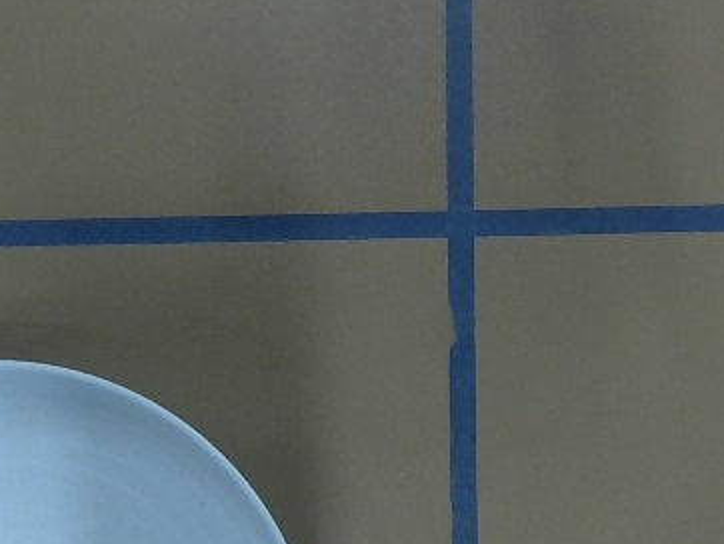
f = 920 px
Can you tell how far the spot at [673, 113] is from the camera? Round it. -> The depth is 35 centimetres.
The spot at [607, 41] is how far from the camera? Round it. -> It's roughly 35 centimetres from the lens.
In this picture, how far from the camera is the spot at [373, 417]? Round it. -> Close to 35 centimetres.
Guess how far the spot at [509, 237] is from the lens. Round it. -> The camera is 35 centimetres from the spot at [509, 237].
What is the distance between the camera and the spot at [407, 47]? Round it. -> Looks like 35 centimetres.
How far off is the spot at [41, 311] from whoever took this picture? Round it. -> 36 centimetres or so.
